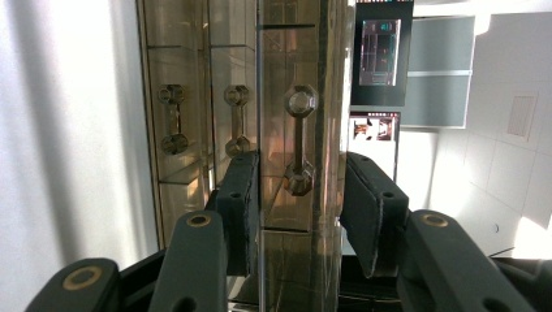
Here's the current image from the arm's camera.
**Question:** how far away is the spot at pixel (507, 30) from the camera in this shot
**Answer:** Close to 2541 mm.

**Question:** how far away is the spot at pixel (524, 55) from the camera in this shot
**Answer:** Close to 2447 mm.

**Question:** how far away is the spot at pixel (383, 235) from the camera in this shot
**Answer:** Close to 75 mm.

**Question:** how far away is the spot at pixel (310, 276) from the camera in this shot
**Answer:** Close to 98 mm.

